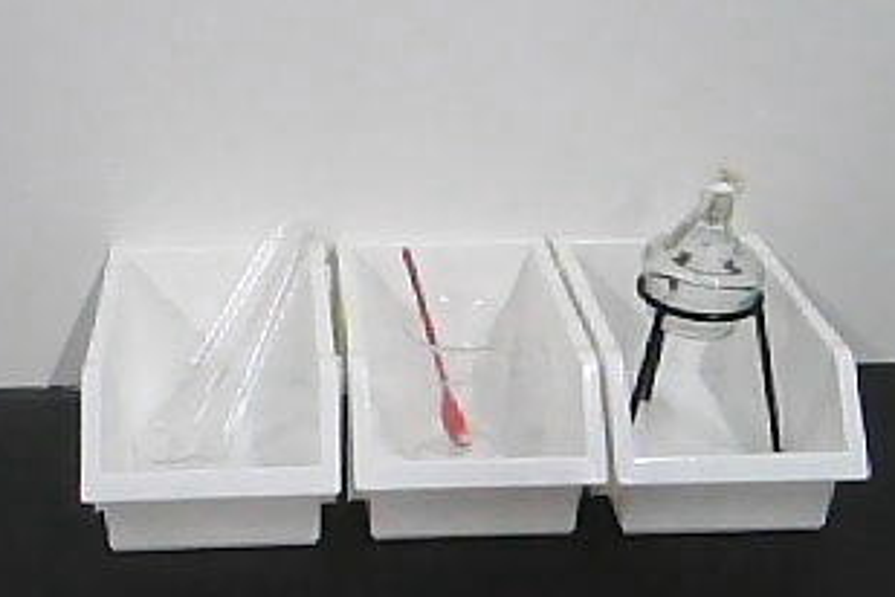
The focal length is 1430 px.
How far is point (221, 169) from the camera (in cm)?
100.8
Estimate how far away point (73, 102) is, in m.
0.975
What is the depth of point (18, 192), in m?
0.997
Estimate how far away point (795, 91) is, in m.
1.014
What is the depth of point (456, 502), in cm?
87.7
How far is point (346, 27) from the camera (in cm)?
97.5
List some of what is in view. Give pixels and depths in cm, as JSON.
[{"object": "red glass dropper", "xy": [453, 410], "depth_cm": 98.4}, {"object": "black metal tripod stand", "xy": [647, 372], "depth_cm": 105.1}, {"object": "glass alcohol lamp", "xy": [705, 259], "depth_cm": 91.7}, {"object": "small beaker in bin", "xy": [459, 381], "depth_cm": 99.7}, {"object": "clear glass tubes", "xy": [224, 334], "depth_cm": 103.4}]
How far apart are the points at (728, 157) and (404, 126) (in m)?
0.236
